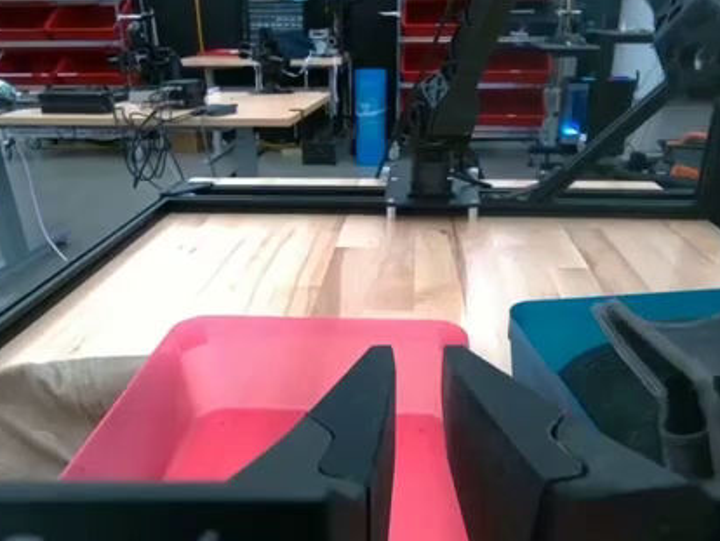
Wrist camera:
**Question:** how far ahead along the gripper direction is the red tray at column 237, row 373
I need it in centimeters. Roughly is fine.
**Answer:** 23 centimeters.

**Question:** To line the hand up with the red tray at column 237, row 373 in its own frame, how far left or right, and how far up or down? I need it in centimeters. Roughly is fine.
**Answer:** Left: 10 centimeters / down: 13 centimeters.

